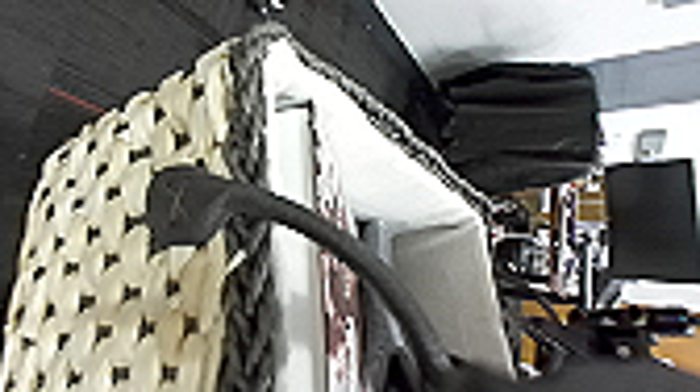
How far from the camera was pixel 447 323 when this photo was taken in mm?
436

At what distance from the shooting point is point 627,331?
36.9 cm

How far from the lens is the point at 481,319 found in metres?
0.421

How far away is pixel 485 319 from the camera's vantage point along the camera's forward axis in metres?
0.419

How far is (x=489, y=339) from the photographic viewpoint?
408 mm

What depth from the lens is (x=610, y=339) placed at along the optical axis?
14.59 inches

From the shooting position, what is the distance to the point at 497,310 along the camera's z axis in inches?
16.41
